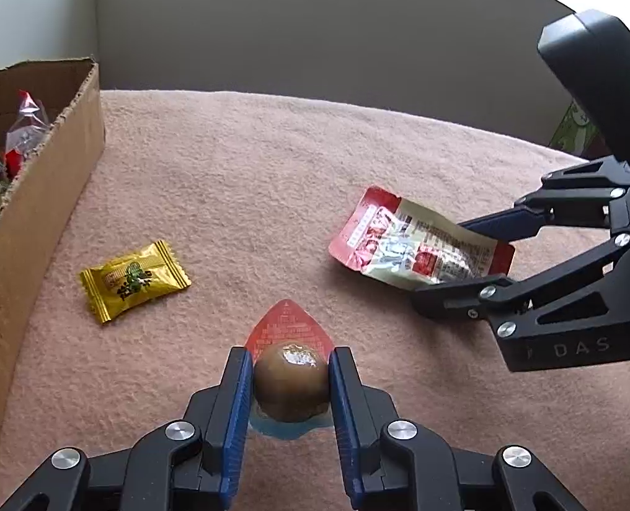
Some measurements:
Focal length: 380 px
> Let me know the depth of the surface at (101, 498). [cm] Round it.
6 centimeters.
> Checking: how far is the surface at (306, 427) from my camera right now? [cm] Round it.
11 centimeters.
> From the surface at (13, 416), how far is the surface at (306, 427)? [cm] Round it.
12 centimeters.
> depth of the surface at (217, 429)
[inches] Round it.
3 inches.
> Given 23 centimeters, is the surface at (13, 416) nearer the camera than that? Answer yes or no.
Yes.
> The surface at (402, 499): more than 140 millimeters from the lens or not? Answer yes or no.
No.
